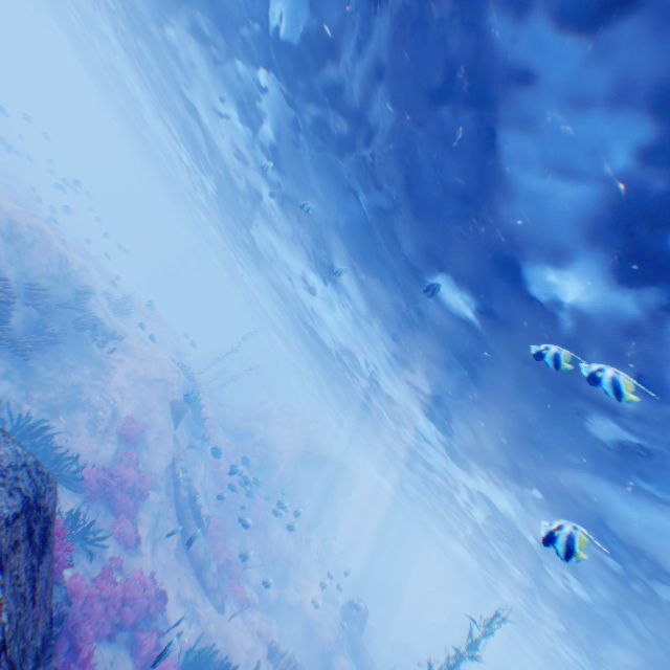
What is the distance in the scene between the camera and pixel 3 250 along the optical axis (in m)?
11.5

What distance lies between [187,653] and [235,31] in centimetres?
1987

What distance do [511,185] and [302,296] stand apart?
18.7 meters

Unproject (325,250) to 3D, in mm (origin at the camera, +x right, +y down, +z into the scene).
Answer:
(-479, -4060, 16141)

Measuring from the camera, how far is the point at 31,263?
13547mm

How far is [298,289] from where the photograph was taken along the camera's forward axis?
24.0 meters

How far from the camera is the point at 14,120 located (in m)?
61.2

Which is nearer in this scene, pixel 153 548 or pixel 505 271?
pixel 505 271

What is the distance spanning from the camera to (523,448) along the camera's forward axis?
487 inches

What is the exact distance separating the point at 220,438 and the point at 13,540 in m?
26.5

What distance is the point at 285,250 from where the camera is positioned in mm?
21125

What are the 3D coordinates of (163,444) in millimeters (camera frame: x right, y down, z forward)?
(-8630, 5516, 16891)

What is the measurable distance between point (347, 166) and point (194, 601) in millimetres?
16524

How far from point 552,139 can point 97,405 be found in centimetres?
1749

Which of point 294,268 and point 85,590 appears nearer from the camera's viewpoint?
point 85,590

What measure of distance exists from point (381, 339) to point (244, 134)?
38.5 ft

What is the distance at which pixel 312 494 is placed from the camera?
41.3 m

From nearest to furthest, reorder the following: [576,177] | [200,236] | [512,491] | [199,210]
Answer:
[576,177]
[512,491]
[199,210]
[200,236]

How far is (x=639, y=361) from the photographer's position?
680 centimetres

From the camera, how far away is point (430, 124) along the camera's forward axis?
24.2 ft

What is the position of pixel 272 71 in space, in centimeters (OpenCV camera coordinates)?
(-202, -856, 1089)

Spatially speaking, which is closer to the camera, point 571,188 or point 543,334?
point 571,188

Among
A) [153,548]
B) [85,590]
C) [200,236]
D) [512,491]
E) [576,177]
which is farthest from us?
[200,236]
